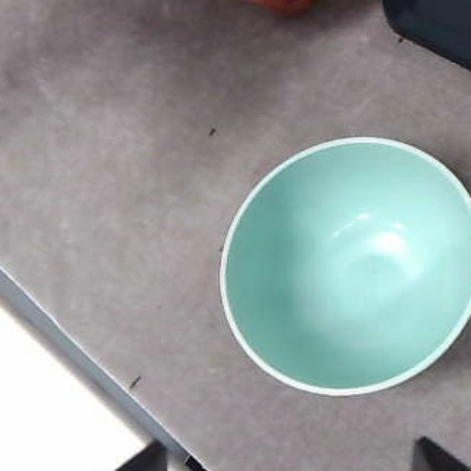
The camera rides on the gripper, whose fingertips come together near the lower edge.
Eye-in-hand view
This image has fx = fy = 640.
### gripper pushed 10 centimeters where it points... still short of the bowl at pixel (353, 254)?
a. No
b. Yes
b

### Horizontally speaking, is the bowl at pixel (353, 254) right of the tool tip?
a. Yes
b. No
a

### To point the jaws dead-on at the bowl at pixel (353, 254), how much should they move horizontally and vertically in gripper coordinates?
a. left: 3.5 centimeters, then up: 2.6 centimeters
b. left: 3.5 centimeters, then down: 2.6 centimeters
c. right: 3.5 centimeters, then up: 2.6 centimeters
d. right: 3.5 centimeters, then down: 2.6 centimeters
d

